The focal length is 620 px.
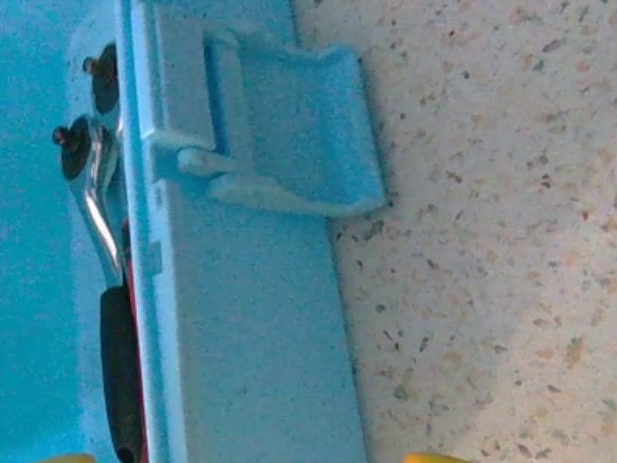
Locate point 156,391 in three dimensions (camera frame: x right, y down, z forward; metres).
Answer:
(-0.029, 0.030, 0.112)

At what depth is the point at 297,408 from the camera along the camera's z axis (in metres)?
0.139

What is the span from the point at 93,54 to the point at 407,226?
0.171 meters

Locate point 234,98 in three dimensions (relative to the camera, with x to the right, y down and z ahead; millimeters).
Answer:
(-17, -31, 142)

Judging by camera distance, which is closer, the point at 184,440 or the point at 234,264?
the point at 184,440

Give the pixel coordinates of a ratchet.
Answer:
[104,236]

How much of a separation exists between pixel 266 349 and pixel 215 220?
0.031 metres

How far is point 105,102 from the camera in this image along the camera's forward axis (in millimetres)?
243

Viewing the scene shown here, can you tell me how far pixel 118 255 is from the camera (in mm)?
227

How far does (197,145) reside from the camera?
5.04 inches

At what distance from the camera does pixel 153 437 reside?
0.109 meters

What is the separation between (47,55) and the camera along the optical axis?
0.268 metres

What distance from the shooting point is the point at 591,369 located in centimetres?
13.3

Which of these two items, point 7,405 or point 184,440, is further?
point 7,405

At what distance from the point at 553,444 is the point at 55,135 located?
219 mm

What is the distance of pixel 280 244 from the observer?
15.0 cm

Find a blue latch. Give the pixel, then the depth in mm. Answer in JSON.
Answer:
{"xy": [284, 134], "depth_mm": 157}

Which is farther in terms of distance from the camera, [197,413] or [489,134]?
[489,134]
